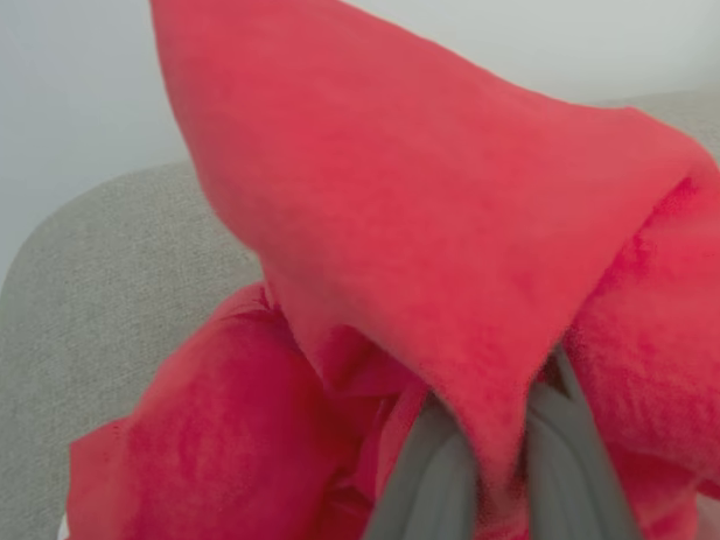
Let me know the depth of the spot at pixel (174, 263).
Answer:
31.4 cm
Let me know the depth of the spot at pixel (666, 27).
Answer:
70.5 cm
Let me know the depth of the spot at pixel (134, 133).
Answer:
65.4 cm
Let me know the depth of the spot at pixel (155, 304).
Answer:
29.6 cm
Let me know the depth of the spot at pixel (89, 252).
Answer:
34.1 cm
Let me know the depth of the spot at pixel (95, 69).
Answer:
60.7 cm
